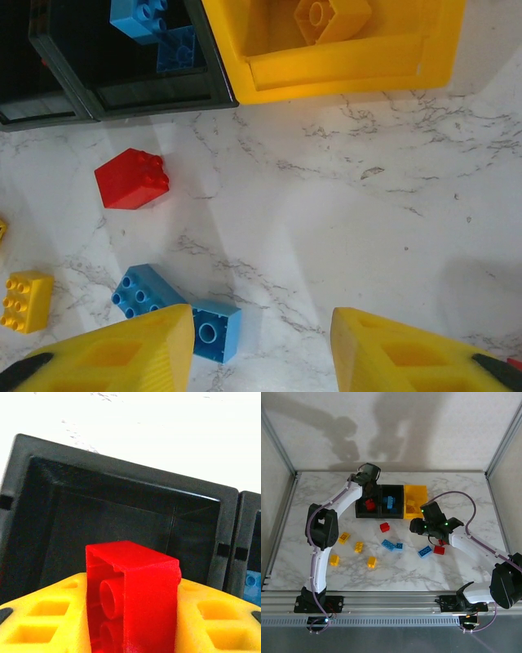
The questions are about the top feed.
How does the arm need to move the fingertips, in the gripper frame, to reach the yellow bin at x=341, y=69?
I'd say 4.3 cm to the right, 6.3 cm up and 12.0 cm forward.
Along the approach vector, what's the offset from the TCP to the loose red brick at x=130, y=178?
Roughly 14.6 cm ahead of the tips.
Should the end effector go left or right so it's aligned with the loose red brick at x=130, y=178?
Left for the loose red brick at x=130, y=178.
